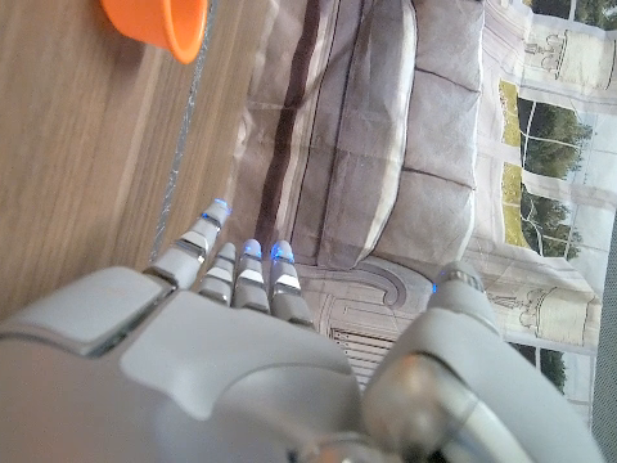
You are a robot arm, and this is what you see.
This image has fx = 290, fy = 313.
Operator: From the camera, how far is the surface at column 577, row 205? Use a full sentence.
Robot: The camera sees the surface at column 577, row 205 at a depth of 68.5 centimeters.
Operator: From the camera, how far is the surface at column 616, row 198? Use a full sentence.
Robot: The camera sees the surface at column 616, row 198 at a depth of 68.0 centimeters.
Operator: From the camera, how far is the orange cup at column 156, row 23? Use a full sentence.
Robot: The camera sees the orange cup at column 156, row 23 at a depth of 13.9 centimeters.
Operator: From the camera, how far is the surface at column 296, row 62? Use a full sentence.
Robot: The camera sees the surface at column 296, row 62 at a depth of 58.6 centimeters.
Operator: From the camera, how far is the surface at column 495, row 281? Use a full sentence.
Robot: The camera sees the surface at column 495, row 281 at a depth of 59.8 centimeters.
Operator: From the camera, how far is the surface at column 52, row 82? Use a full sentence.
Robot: The camera sees the surface at column 52, row 82 at a depth of 11.7 centimeters.
